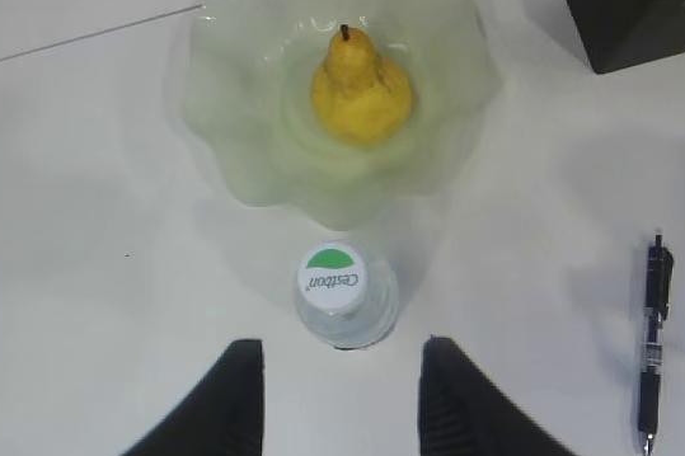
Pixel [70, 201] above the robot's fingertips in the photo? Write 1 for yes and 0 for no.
1
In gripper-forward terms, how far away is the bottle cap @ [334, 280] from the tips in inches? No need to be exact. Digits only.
6
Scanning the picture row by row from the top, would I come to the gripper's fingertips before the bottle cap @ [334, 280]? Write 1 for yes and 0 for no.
0
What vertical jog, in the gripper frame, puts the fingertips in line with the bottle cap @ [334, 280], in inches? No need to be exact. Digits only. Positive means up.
-2
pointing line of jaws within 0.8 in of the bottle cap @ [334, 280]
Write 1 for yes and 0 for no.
0
